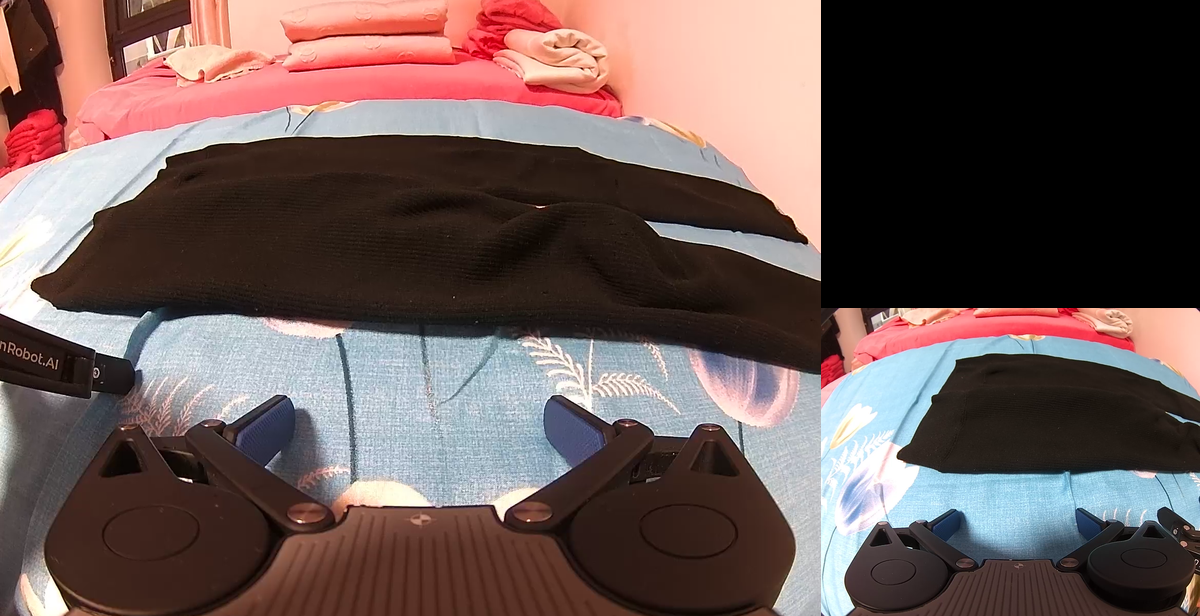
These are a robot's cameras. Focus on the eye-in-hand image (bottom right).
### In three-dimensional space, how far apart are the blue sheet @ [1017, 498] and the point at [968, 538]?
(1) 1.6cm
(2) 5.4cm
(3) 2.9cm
2

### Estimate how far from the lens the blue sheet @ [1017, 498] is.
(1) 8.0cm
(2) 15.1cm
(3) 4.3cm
2

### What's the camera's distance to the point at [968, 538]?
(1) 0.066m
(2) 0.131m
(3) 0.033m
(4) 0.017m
2

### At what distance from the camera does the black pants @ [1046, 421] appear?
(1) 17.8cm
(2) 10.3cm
1

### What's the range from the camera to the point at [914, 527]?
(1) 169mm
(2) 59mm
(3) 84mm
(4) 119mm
3

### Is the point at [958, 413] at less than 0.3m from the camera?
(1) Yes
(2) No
1

